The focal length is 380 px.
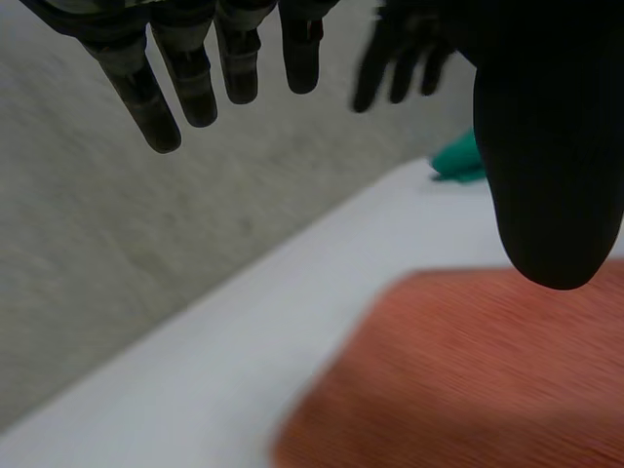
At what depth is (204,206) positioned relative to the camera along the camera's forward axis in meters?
0.673

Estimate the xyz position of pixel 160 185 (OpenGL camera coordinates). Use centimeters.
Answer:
(-25.3, 8.5, -63.3)

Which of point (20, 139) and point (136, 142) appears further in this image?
point (136, 142)

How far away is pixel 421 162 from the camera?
0.852m

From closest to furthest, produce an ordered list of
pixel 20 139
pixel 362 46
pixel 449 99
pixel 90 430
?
pixel 90 430, pixel 20 139, pixel 362 46, pixel 449 99

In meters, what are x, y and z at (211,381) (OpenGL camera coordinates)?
(-0.101, -0.144, -0.380)

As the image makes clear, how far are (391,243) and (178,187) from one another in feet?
1.228

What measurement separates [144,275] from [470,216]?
49.6 centimetres

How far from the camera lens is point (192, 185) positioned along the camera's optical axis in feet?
2.172

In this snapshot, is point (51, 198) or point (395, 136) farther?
point (395, 136)

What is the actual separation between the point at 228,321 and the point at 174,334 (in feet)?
0.360

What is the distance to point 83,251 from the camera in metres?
0.571

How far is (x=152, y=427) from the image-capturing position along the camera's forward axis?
0.351 meters

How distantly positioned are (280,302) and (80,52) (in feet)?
1.583

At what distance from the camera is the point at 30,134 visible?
1.761ft

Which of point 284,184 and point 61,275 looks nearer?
point 61,275

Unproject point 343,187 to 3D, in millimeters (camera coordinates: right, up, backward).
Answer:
(68, 109, -843)

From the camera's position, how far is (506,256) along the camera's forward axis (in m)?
0.348

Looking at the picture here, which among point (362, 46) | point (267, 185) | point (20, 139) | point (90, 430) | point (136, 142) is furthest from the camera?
point (362, 46)

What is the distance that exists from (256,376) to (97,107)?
0.489 m

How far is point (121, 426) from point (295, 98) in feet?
2.078

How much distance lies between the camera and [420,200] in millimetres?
602

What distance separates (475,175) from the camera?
564 millimetres
